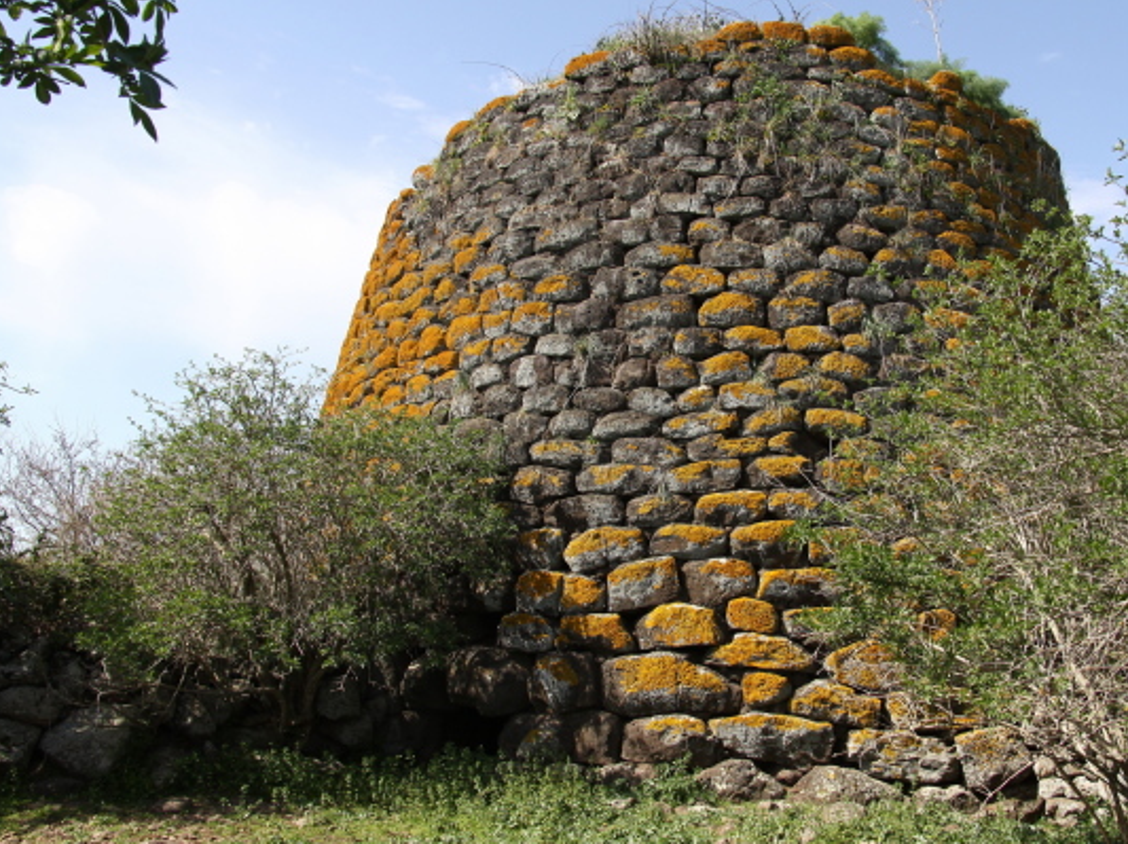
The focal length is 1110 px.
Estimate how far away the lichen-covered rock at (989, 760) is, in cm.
475.0
